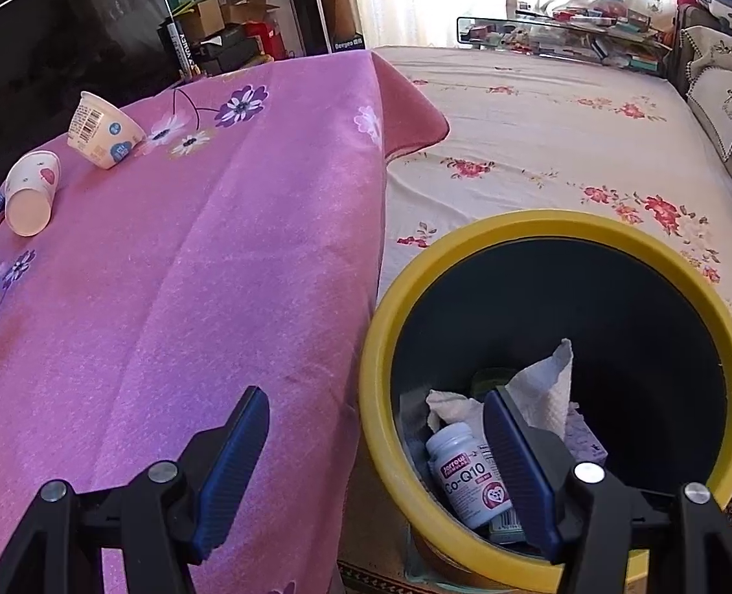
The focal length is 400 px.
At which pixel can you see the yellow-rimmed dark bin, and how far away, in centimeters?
(561,224), 24.2 centimeters

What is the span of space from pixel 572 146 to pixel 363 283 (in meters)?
1.230

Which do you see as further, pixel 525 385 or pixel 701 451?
pixel 525 385

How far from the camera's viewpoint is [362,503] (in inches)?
29.50

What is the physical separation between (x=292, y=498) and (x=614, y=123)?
1.627m

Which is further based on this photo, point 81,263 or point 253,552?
point 81,263

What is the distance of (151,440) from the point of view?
0.476ft

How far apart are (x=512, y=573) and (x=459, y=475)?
138 mm

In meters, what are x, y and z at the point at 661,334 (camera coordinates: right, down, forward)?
(0.207, 0.027, 0.223)

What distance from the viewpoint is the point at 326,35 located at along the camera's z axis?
80.57 inches

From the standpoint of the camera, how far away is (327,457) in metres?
0.165

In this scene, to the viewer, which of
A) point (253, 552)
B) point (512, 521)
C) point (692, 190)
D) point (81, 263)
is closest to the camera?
point (253, 552)

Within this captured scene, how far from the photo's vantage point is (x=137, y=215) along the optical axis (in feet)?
0.854

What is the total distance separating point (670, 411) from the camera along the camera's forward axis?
0.681 feet

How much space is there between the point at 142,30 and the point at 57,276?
1941 mm

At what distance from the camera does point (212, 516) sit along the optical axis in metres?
0.068

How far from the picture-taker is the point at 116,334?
18.7cm

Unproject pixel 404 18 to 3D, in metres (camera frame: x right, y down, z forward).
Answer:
(0.246, -1.866, 2.180)
